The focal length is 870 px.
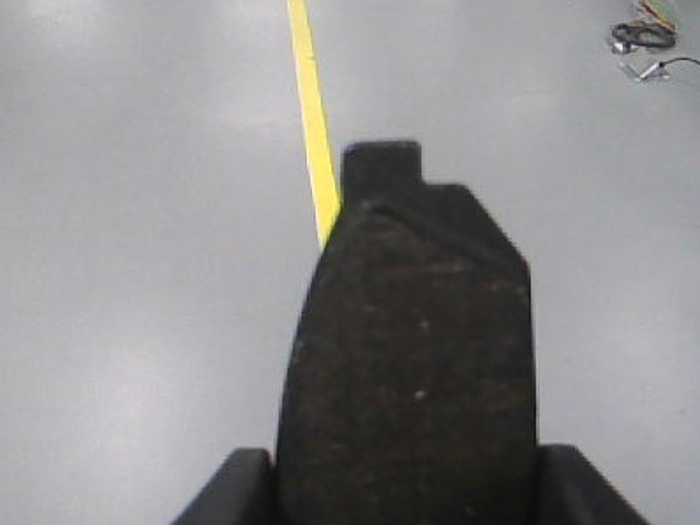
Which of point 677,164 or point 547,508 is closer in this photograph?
point 547,508

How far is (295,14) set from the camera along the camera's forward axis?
275.2 centimetres

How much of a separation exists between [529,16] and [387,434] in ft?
9.18

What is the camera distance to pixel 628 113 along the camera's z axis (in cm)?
224.4

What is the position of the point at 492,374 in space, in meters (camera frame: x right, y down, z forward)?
(0.020, 0.015, 0.118)

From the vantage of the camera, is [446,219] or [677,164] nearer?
[446,219]

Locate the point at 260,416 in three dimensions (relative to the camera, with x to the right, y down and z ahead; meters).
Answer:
(-0.148, 0.255, 1.441)

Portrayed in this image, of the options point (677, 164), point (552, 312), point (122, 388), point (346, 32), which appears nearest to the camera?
point (122, 388)

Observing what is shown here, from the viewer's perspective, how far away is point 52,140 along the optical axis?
7.048 ft

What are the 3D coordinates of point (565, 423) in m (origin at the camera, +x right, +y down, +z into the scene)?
(0.355, 0.267, 1.412)

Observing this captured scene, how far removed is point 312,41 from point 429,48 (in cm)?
34.3

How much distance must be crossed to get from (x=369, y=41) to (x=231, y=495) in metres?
2.58

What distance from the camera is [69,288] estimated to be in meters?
1.71

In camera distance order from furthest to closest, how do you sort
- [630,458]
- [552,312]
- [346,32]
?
[346,32]
[552,312]
[630,458]

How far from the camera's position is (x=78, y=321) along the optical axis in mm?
1636

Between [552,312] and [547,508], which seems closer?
[547,508]

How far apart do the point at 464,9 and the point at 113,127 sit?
1.20 m

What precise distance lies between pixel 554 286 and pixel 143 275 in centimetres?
80.7

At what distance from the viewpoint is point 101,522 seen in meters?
1.29

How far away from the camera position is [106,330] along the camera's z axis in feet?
5.29

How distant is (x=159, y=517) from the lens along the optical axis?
128.9cm

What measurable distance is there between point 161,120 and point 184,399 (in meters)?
0.97

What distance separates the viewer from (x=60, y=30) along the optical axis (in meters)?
2.65
